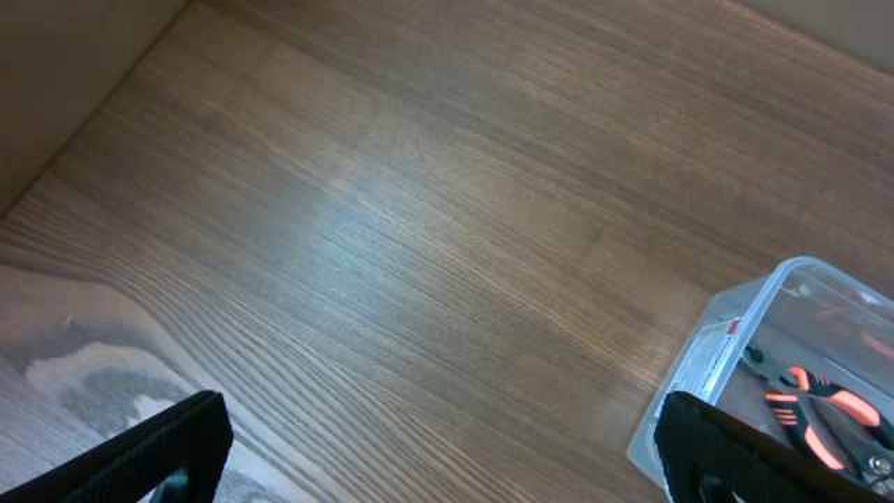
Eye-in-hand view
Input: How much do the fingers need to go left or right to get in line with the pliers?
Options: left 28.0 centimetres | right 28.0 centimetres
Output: right 28.0 centimetres
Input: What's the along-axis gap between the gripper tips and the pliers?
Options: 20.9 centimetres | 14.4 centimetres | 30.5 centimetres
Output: 20.9 centimetres
